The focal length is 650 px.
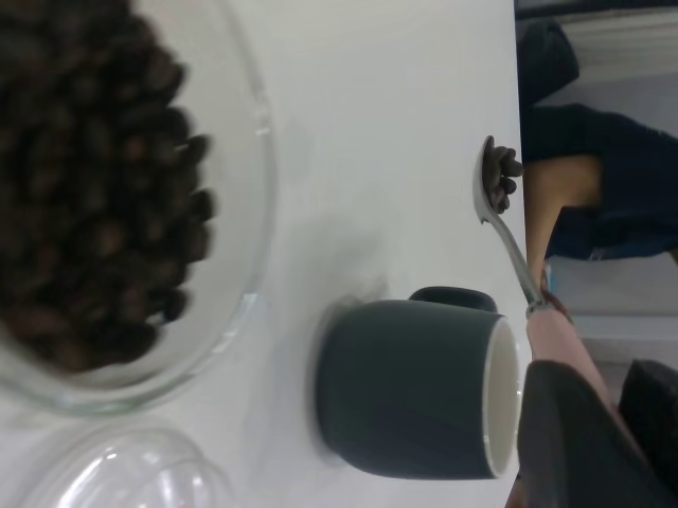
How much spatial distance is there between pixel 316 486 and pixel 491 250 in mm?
418

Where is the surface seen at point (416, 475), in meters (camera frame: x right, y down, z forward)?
(0.035, 0.106, 0.323)

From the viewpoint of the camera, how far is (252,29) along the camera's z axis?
295 mm

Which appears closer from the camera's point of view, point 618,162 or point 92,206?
point 92,206

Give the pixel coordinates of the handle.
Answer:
[560,337]

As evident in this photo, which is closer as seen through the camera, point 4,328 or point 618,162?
point 4,328

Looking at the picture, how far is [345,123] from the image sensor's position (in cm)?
38.0

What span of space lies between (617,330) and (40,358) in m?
1.69

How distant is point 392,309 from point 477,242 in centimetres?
32.7

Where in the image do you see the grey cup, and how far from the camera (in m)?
[408,386], 0.307 m

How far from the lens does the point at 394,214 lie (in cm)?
44.7

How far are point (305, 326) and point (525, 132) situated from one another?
3.124ft

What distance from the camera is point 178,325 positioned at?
13.7 centimetres

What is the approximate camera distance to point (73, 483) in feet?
0.67

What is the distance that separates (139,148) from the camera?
0.456 feet

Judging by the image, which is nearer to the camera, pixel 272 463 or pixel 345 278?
pixel 272 463

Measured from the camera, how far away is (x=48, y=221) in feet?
0.37

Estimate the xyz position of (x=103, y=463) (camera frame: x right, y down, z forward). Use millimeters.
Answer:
(-80, 67, 216)

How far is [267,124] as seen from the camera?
30.0 cm
